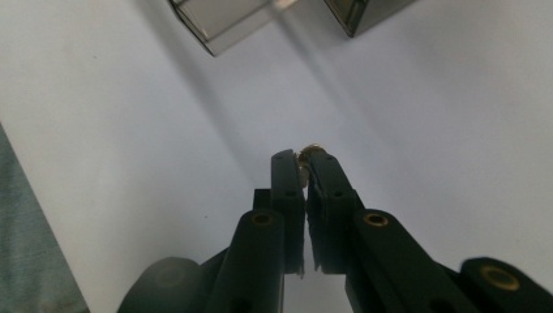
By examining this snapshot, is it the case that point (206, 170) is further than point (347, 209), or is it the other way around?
point (206, 170)

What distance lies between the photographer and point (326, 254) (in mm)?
78

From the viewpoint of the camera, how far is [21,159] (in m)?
0.189

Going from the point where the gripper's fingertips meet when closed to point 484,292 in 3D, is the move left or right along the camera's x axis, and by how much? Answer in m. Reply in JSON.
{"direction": "right", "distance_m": 0.029}

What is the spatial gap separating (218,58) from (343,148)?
98mm

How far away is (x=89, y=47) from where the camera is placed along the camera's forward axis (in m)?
0.189

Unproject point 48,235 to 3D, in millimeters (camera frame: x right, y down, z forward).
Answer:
(-149, 52, 185)

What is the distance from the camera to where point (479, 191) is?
0.540ft

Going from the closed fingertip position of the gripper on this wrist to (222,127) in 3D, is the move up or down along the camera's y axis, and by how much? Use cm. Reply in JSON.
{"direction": "up", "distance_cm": 2.5}

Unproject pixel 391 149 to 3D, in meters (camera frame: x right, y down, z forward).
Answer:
(0.070, -0.004, 0.170)

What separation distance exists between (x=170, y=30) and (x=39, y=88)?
0.098 meters

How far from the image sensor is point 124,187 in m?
0.182

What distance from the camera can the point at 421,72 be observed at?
0.171 m

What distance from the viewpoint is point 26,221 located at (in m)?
0.186

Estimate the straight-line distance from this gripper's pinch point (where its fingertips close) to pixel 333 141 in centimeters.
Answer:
6.8

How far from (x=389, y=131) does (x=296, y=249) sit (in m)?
0.119

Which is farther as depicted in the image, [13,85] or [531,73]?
[13,85]

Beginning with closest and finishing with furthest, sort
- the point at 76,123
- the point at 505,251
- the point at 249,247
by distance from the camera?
1. the point at 249,247
2. the point at 505,251
3. the point at 76,123

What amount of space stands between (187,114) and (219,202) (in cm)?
6.0

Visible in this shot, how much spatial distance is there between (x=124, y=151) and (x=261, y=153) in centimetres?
9.0

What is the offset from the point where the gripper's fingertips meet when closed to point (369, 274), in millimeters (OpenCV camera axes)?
(11, 19, -52)

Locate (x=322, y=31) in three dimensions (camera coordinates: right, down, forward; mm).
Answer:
(29, -78, 177)

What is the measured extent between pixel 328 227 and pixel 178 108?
5.51 inches

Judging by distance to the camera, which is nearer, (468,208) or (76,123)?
(468,208)

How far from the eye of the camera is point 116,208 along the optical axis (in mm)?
182

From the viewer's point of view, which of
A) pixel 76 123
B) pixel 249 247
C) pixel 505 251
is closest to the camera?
pixel 249 247

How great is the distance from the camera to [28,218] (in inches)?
7.34
